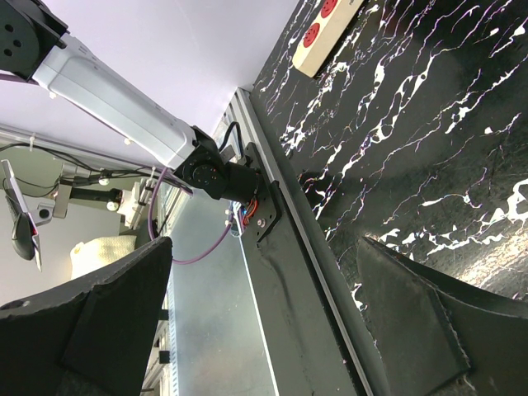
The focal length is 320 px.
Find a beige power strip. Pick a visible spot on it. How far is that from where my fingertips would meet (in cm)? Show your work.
Where the fingertips would meet: pixel (263, 243), depth ≈ 14.9 cm
Beige power strip: pixel (336, 14), depth ≈ 43.4 cm
Ahead = object depth − fingertip depth = 43.4 − 14.9 = 28.5 cm
Right of the fingertips ≈ 9.5 cm
Down from the fingertips ≈ -27.3 cm
Distance = √(ahead² + right² + down²) = √(28.5² + 9.5² + (-27.3)²) = 40.6 cm
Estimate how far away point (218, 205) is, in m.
0.697
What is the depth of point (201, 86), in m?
0.742
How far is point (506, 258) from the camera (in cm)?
23.0
